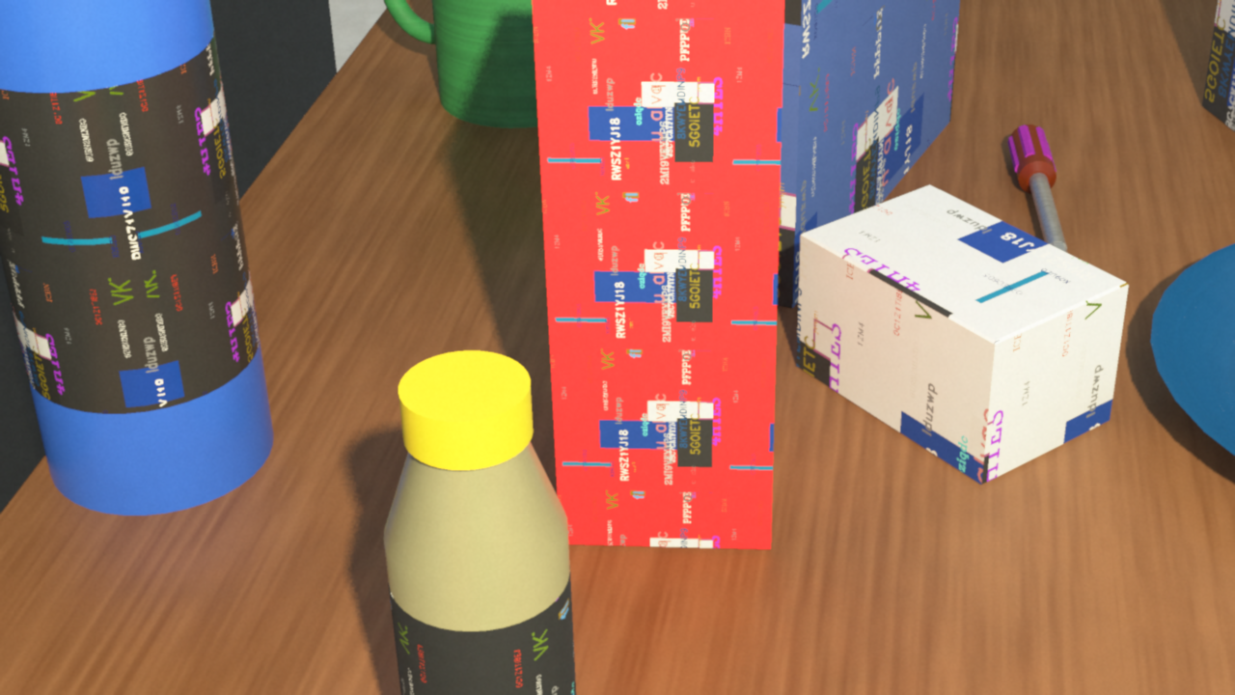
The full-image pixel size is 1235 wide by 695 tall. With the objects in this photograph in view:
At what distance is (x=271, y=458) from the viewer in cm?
62.7

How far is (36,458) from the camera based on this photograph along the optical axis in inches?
36.37

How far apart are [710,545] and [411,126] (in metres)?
0.349

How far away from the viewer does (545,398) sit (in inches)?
25.81

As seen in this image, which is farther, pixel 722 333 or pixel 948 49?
pixel 948 49

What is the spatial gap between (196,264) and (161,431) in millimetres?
58

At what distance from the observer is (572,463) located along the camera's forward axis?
1.852 feet

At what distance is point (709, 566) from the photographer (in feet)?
1.874

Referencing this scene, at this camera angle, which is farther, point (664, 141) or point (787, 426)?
point (787, 426)

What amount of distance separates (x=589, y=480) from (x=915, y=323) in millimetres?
123

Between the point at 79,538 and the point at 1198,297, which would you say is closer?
the point at 79,538

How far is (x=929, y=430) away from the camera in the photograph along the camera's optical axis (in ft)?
2.021

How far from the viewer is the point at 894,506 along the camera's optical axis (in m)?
0.595

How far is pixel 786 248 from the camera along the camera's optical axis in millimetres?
692

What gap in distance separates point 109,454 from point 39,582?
46 millimetres

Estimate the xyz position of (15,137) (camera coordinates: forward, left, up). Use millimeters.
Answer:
(533, 175, 61)

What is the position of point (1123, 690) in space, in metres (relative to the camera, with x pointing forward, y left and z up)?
(0.519, -0.143, -0.097)
